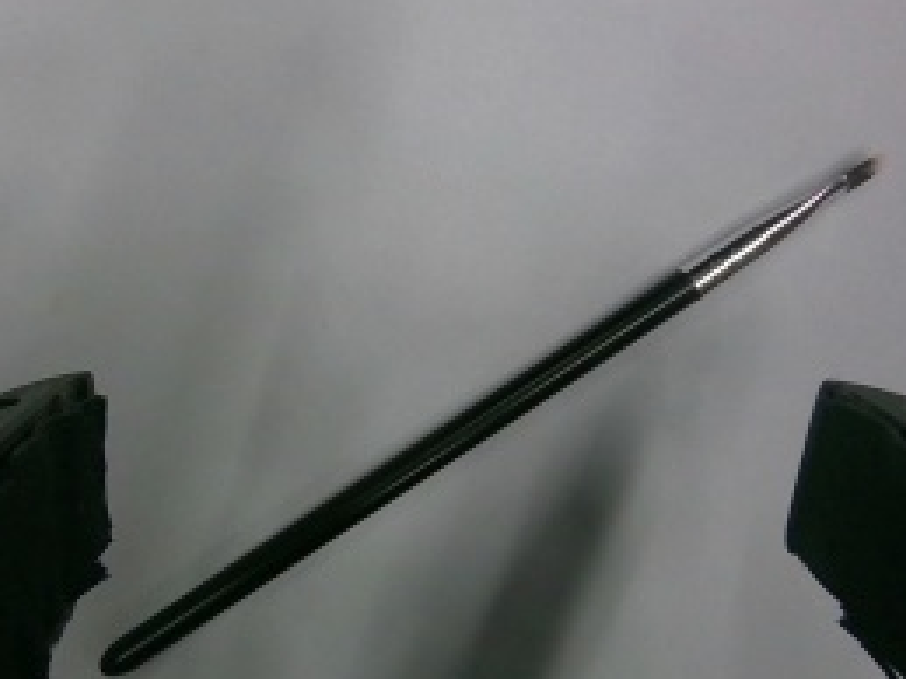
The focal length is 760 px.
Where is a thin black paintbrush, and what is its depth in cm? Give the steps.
Position in the image: (704, 271)
Opposite edges: (102, 668), (871, 164)
Size in pixels = √((871 − 102)² + (668 − 164)²) = 919 px
Real size ≈ 15.5 cm
Distance from the camera = focal length × real size / size in pixels = 760 × 15.5 / 919 = 12.8 cm
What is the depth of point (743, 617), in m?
0.13
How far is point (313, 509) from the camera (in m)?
0.13
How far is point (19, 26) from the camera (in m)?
0.13
